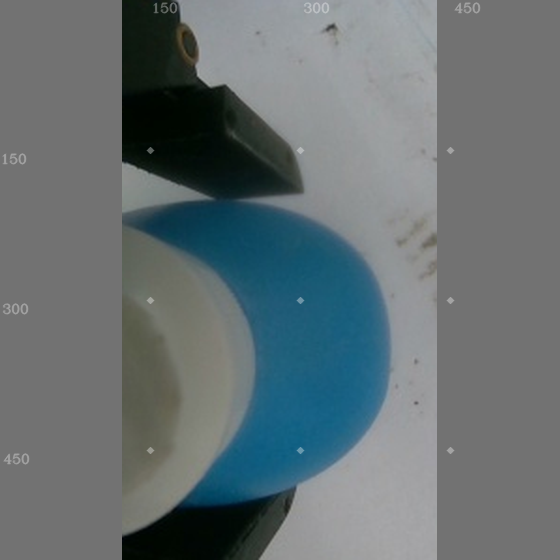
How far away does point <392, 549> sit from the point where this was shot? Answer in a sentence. The depth of point <392, 549> is 208 mm.
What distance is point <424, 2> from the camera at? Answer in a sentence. In camera coordinates, point <424, 2> has a depth of 226 mm.
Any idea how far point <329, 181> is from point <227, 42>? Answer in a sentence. In the real scene, point <329, 181> and point <227, 42> are separated by 106 mm, point to point.
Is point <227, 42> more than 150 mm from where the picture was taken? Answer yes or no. Yes
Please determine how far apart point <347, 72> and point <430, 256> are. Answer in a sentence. The 3D distance between point <347, 72> and point <430, 256> comes to 114 mm.
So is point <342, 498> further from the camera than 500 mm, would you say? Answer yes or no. No
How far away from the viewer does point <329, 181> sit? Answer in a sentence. The estimated depth of point <329, 181> from the camera is 228 mm.
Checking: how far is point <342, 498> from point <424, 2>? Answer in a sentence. Between point <342, 498> and point <424, 2>, the distance is 276 mm.
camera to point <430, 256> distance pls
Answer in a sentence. The distance from the camera to point <430, 256> is 216 mm.
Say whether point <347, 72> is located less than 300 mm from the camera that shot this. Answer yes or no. Yes
